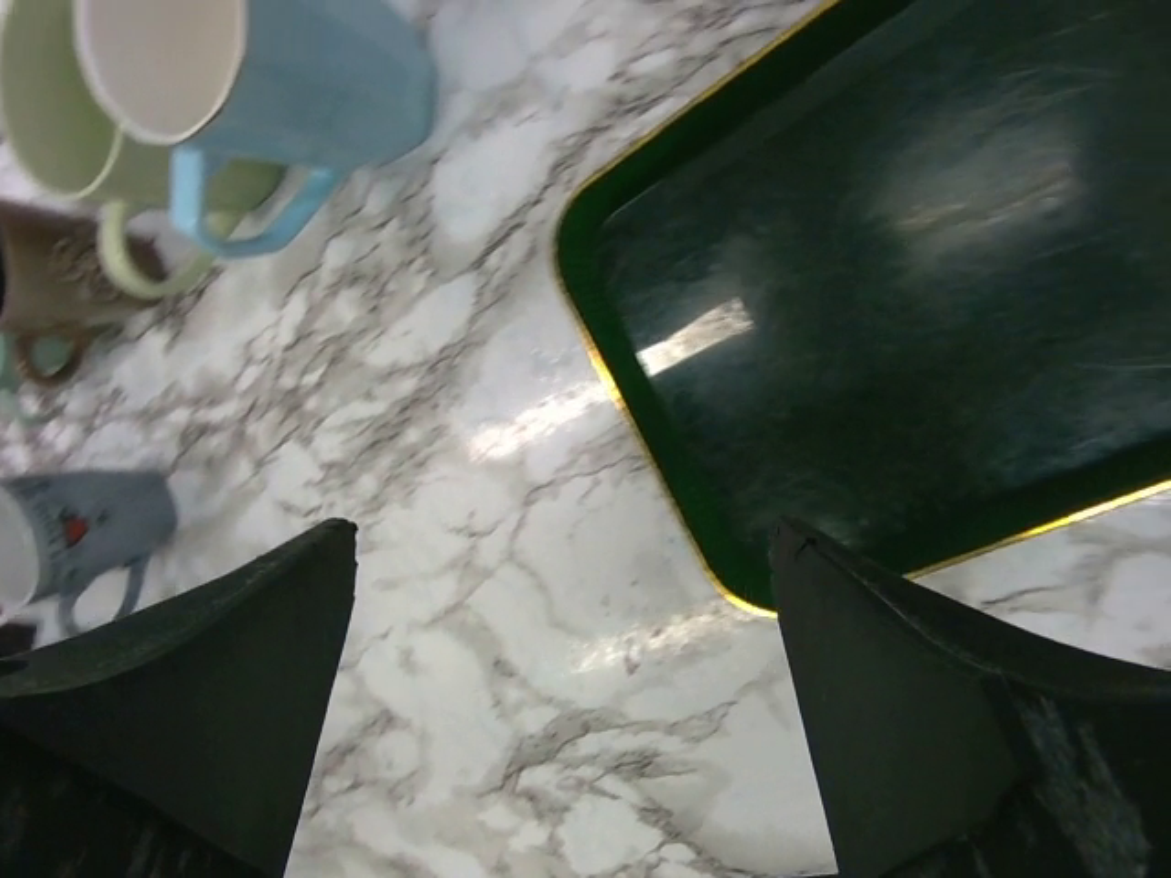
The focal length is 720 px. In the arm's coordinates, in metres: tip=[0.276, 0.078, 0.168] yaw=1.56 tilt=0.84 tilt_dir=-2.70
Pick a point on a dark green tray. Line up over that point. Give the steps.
Dark green tray: at (880, 264)
Where the gripper would land: (741, 444)
Gap right in the image: about 0.049 m
Gap up in the image: about 0.067 m
Image right, in the arm's axes = (cos(yaw), sin(yaw)) = (cos(1.56), sin(1.56)) = (0.011, 1.000)
Image up, in the arm's axes = (-sin(yaw), cos(yaw)) = (-1.000, 0.011)
Move = gap right * image right + gap up * image up = 0.049 * (0.011, 1.000) + 0.067 * (-1.000, 0.011) = (-0.066, 0.050) m
New position = tip + move = (0.276, 0.078) + (-0.066, 0.050) = (0.210, 0.128) m
Length of the move = sqrt((-0.066)^2 + 0.050^2) = 0.083 m
Already lined up (within 0.02 m)? 0.083 >= 0.02, so no
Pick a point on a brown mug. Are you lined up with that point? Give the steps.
Brown mug: at (59, 297)
Where the gripper would land: (741, 444)
Gap right in the image: about -0.323 m
Gap up in the image: about 0.066 m
Image right, in the arm's axes = (cos(yaw), sin(yaw)) = (cos(1.56), sin(1.56)) = (0.011, 1.000)
Image up, in the arm's axes = (-sin(yaw), cos(yaw)) = (-1.000, 0.011)
Move = gap right * image right + gap up * image up = -0.323 * (0.011, 1.000) + 0.066 * (-1.000, 0.011) = (-0.070, -0.322) m
New position = tip + move = (0.276, 0.078) + (-0.070, -0.322) = (0.206, -0.244) m
Length of the move = sqrt((-0.070)^2 + (-0.322)^2) = 0.330 m
Lined up (within 0.02 m)? 0.330 >= 0.02, so no
